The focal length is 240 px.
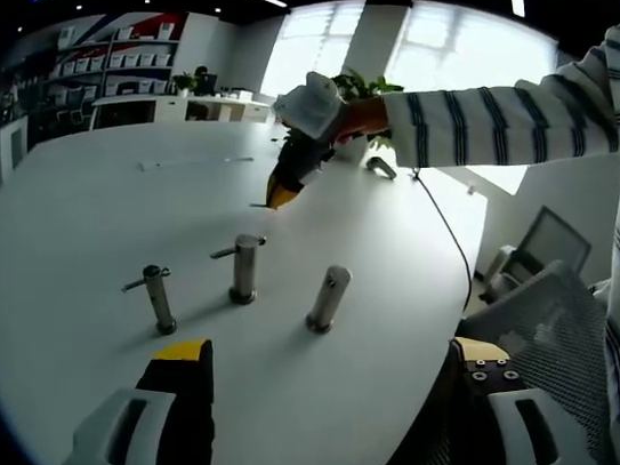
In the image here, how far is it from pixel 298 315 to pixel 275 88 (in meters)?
4.241

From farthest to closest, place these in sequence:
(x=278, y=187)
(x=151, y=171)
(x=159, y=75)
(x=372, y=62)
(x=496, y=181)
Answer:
(x=159, y=75) > (x=372, y=62) > (x=496, y=181) > (x=151, y=171) > (x=278, y=187)

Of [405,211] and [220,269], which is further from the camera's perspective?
[405,211]

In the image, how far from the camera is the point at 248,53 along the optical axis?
3889 millimetres

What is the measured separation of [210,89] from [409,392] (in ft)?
13.026

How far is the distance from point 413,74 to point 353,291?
276.0 cm

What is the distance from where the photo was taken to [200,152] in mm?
558

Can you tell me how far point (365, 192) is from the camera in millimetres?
607

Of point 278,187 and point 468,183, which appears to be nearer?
point 278,187

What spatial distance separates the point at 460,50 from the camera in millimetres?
1616

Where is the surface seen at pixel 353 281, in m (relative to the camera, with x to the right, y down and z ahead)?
(0.053, 0.060, 0.288)

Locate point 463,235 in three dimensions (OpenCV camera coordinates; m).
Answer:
(0.406, 0.007, 0.553)

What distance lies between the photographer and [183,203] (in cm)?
33.6

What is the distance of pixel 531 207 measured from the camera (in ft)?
5.078

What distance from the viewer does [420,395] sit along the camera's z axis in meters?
0.165

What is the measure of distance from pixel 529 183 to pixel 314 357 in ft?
8.193

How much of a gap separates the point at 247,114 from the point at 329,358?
3.298 meters

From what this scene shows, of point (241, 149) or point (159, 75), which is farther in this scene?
point (159, 75)

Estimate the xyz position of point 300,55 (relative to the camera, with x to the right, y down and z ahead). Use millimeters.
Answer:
(-198, -2812, 3099)

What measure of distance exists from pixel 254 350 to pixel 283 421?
0.064 m

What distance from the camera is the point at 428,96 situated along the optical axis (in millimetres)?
236

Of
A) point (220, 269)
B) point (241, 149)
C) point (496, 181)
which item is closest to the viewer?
point (220, 269)

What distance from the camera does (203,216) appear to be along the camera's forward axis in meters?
0.323
